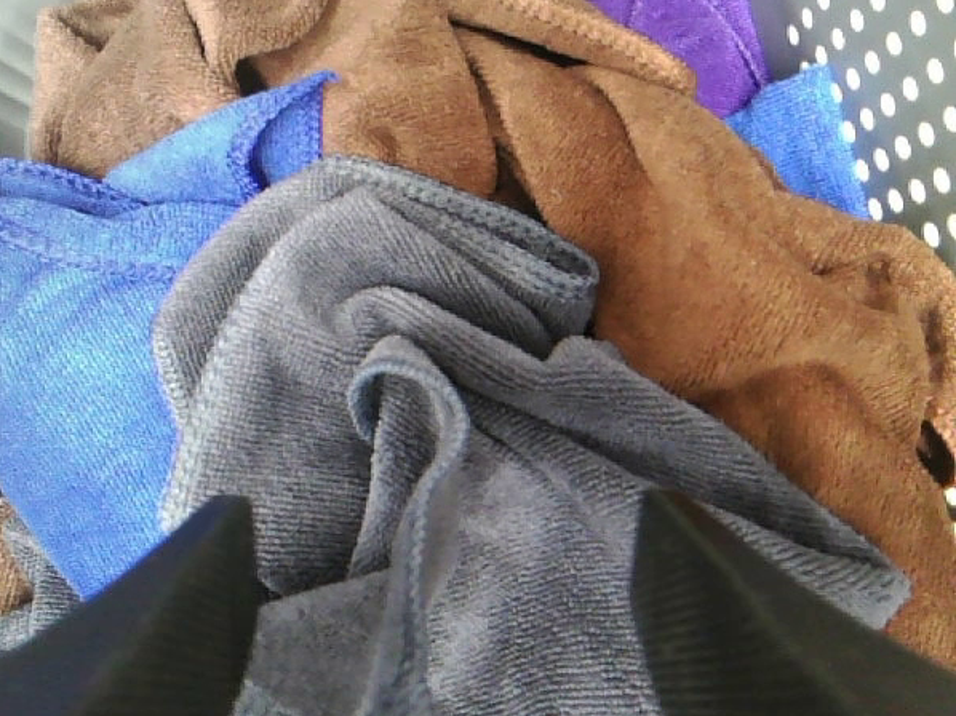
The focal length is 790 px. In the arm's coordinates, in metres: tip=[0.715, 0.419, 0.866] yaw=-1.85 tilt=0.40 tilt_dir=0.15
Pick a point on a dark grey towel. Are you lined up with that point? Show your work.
Dark grey towel: pixel (450, 472)
Going straight down, the gripper lands at: (440, 549)
Gap right in the image ≈ 0.001 m
Gap up in the image ≈ 0.012 m
Image right, in the arm's axes = (cos(yaw), sin(yaw)) = (cos(-1.85), sin(-1.85)) = (-0.276, -0.961)
Image up, in the arm's axes = (-sin(yaw), cos(yaw)) = (0.961, -0.276)
Move = gap right × image right + gap up × image up = 0.001 × (-0.276, -0.961) + 0.012 × (0.961, -0.276) = (0.011, -0.004) m
Goal = tip + move = (0.715, 0.419) + (0.011, -0.004) = (0.726, 0.415) m
Distance to move = √(0.011² + (-0.004)²) = 0.012 m
Lined up (within 0.02 m)? 0.012 < 0.02, so yes
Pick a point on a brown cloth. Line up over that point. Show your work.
Brown cloth: pixel (787, 314)
Going straight down, the gripper lands at: (440, 549)
Gap right in the image ≈ 0.061 m
Gap up in the image ≈ 0.038 m
Image right, in the arm's axes = (cos(yaw), sin(yaw)) = (cos(-1.85), sin(-1.85)) = (-0.276, -0.961)
Image up, in the arm's axes = (-sin(yaw), cos(yaw)) = (0.961, -0.276)
Move = gap right × image right + gap up × image up = 0.061 × (-0.276, -0.961) + 0.038 × (0.961, -0.276) = (0.020, -0.069) m
Goal = tip + move = (0.715, 0.419) + (0.020, -0.069) = (0.735, 0.350) m
Distance to move = √(0.020² + (-0.069)²) = 0.072 m
Lined up already (within 0.02 m)? 0.072 ≥ 0.02, so no
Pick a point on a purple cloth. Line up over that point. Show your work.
Purple cloth: pixel (705, 29)
Going straight down, the gripper lands at: (440, 549)
Gap right in the image ≈ 0.056 m
Gap up in the image ≈ 0.121 m
Image right, in the arm's axes = (cos(yaw), sin(yaw)) = (cos(-1.85), sin(-1.85)) = (-0.276, -0.961)
Image up, in the arm's axes = (-sin(yaw), cos(yaw)) = (0.961, -0.276)
Move = gap right × image right + gap up × image up = 0.056 × (-0.276, -0.961) + 0.121 × (0.961, -0.276) = (0.101, -0.087) m
Goal = tip + move = (0.715, 0.419) + (0.101, -0.087) = (0.816, 0.332) m
Distance to move = √(0.101² + (-0.087)²) = 0.133 m
Lined up already (within 0.02 m)? 0.133 ≥ 0.02, so no
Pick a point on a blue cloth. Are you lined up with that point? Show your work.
Blue cloth: pixel (63, 282)
Going straight down, the gripper lands at: (440, 549)
Gap right in the image ≈ -0.101 m
Gap up in the image ≈ 0.045 m
Image right, in the arm's axes = (cos(yaw), sin(yaw)) = (cos(-1.85), sin(-1.85)) = (-0.276, -0.961)
Image up, in the arm's axes = (-sin(yaw), cos(yaw)) = (0.961, -0.276)
Move = gap right × image right + gap up × image up = -0.101 × (-0.276, -0.961) + 0.045 × (0.961, -0.276) = (0.071, 0.085) m
Goal = tip + move = (0.715, 0.419) + (0.071, 0.085) = (0.786, 0.504) m
Distance to move = √(0.071² + 0.085²) = 0.111 m
Lined up (within 0.02 m)? 0.111 ≥ 0.02, so no
